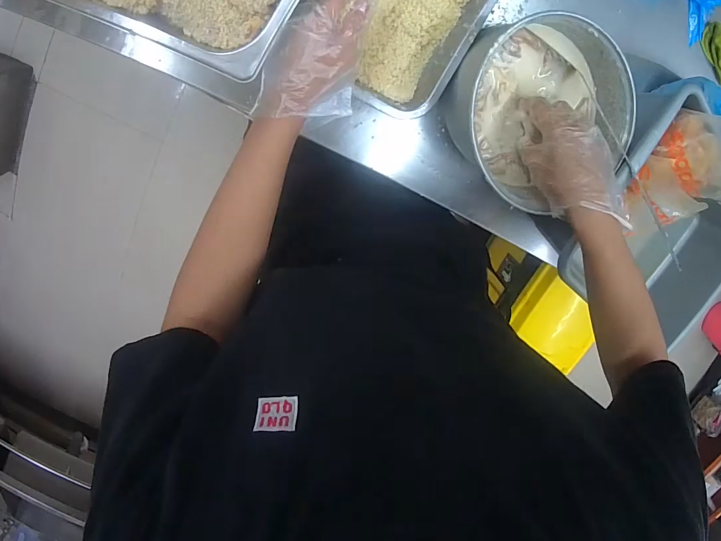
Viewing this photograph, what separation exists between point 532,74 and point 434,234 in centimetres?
23.9

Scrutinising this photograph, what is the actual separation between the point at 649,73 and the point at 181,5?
70.7cm

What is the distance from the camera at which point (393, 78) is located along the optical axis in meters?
0.446

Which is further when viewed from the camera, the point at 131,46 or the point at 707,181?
the point at 707,181

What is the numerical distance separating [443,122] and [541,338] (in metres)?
0.885

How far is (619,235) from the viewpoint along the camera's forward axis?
14.28 inches

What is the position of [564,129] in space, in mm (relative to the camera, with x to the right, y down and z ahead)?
(218, -147, 375)

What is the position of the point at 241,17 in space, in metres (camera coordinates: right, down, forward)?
(-0.122, -0.244, 0.332)

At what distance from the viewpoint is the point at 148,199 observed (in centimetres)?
139.9

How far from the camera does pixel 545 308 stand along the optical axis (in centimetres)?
111.7

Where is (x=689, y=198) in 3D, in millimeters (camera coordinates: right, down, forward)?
(514, -98, 476)

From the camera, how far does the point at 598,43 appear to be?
362 millimetres

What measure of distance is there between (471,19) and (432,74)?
0.282 feet

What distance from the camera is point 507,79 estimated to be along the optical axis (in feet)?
1.386

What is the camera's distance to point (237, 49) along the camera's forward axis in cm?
33.5

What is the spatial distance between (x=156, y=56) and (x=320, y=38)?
0.233 metres

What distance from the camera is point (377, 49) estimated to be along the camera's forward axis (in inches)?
16.96

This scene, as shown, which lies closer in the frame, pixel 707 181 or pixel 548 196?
pixel 548 196

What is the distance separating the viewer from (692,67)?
496 mm

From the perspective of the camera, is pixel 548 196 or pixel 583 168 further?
pixel 548 196

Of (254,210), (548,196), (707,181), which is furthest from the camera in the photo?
(707,181)

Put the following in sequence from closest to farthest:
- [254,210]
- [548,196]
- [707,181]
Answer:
[254,210]
[548,196]
[707,181]

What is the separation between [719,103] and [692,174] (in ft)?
0.409
